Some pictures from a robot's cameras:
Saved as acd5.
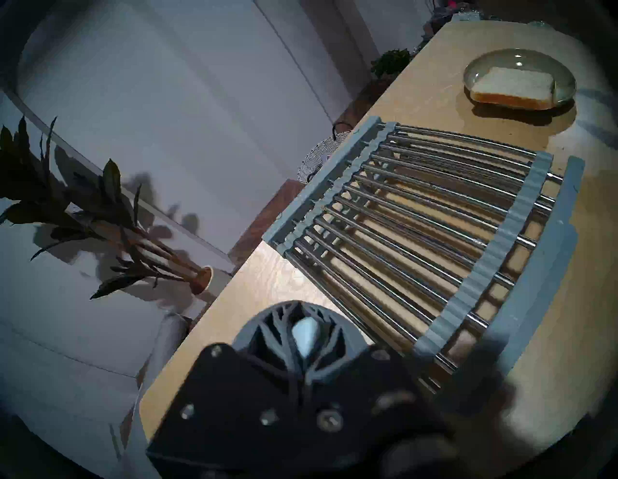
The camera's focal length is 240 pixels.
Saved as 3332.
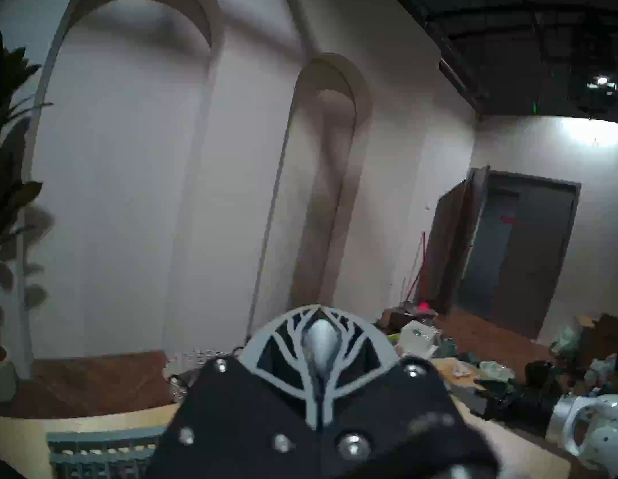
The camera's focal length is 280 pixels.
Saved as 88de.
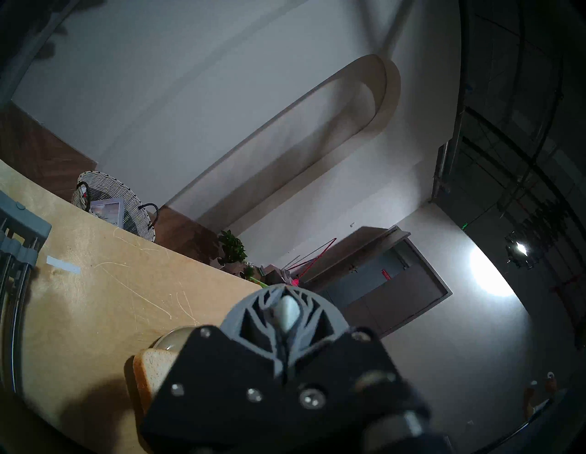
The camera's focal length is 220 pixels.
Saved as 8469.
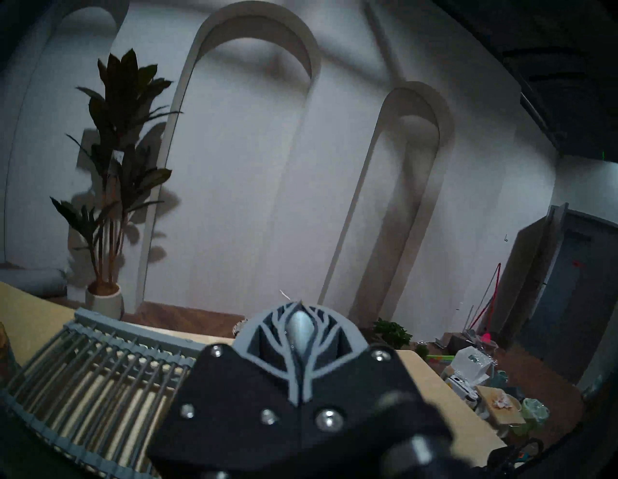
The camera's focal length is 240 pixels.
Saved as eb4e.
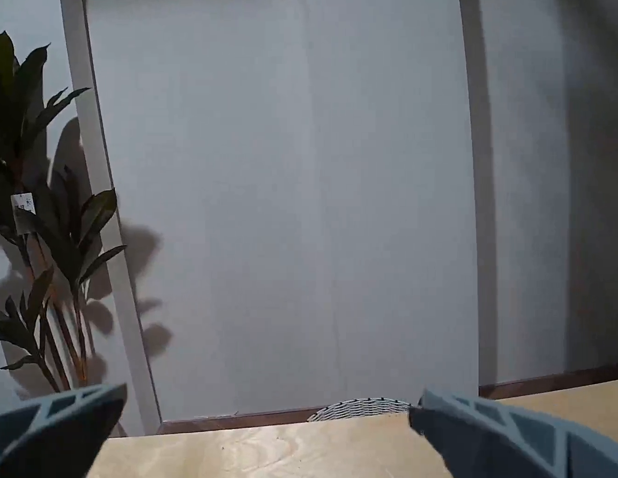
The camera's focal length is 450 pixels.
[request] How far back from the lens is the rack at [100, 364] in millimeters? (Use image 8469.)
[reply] 237 millimetres.
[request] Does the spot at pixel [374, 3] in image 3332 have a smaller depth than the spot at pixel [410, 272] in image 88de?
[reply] Yep.
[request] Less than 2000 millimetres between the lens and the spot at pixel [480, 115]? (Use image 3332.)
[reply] Nope.
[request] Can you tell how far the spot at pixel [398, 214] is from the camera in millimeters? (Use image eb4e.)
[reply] 1555 millimetres.
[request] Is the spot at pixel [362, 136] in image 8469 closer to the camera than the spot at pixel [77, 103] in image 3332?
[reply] Nope.
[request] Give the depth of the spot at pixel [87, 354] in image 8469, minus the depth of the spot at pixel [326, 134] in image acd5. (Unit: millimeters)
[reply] -1545 millimetres.
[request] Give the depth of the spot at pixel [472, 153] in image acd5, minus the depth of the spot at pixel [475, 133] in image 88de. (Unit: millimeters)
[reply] -3041 millimetres.
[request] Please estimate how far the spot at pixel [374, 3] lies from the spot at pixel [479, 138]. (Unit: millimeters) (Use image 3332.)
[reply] 2909 millimetres.
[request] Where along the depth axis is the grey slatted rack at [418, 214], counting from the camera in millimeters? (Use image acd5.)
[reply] 198 millimetres.
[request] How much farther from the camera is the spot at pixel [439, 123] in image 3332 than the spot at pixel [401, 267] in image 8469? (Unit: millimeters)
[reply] 1068 millimetres.
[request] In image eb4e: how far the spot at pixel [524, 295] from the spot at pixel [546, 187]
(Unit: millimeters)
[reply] 435 millimetres.
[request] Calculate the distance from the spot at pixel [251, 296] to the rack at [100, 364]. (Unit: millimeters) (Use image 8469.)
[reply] 1507 millimetres.
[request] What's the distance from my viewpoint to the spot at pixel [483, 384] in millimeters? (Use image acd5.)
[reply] 166 millimetres.
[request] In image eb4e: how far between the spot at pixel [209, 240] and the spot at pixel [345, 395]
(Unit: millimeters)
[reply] 785 millimetres.
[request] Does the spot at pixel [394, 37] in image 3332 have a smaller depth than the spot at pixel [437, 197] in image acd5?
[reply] Nope.
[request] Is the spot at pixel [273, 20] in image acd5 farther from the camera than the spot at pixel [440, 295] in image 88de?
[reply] Nope.
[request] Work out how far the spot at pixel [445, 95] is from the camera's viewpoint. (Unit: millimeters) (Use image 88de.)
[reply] 1971 millimetres.
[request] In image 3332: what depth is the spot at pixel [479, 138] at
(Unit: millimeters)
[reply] 3877 millimetres.
